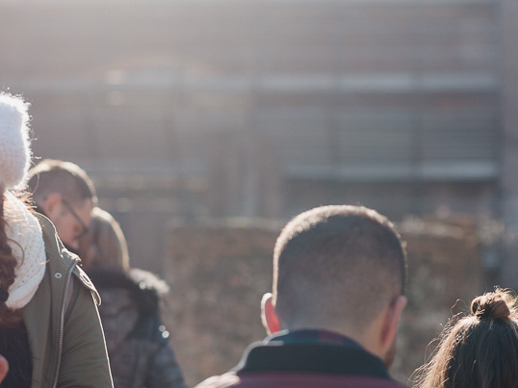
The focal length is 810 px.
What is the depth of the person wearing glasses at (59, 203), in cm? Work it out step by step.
Edge pixels: (29, 171), (87, 246)
Real size ≈ 34.2 cm
Size in the image = √((87 - 29)² + (246 - 171)²) = 95 px
Depth = focal length × real size / size in the image = 810 × 34.2 / 95 = 291.6 cm
